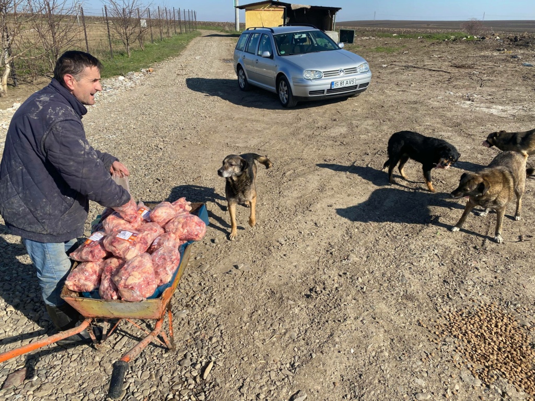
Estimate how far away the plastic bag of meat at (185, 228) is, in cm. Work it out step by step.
Opposite edges: (164, 227), (206, 227)
Physical span ≈ 38.9 cm
Apparent span = 206 − 164 = 42 px
Focal length ≈ 350 px
Depth = focal length × physical span ÷ apparent span = 350 × 38.9 ÷ 42 = 324.2 cm
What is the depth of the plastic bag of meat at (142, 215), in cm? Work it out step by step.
Opposite edges: (140, 201), (139, 225)
Physical span ≈ 24.2 cm
Apparent span = √((140 − 139)² + (225 − 201)²) = 24 px
Depth = focal length × physical span ÷ apparent span = 350 × 24.2 ÷ 24 = 352.9 cm
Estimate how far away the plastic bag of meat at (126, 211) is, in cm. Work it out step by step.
Opposite edges: (114, 211), (134, 200)
Physical span ≈ 19.7 cm
Apparent span = √((134 − 114)² + (211 − 200)²) = 23 px
Depth = focal length × physical span ÷ apparent span = 350 × 19.7 ÷ 23 = 299.8 cm
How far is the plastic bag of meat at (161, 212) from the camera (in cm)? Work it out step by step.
Opposite edges: (152, 221), (170, 203)
Physical span ≈ 25.4 cm
Apparent span = √((170 − 152)² + (221 − 203)²) = 25 px
Depth = focal length × physical span ÷ apparent span = 350 × 25.4 ÷ 25 = 355.6 cm
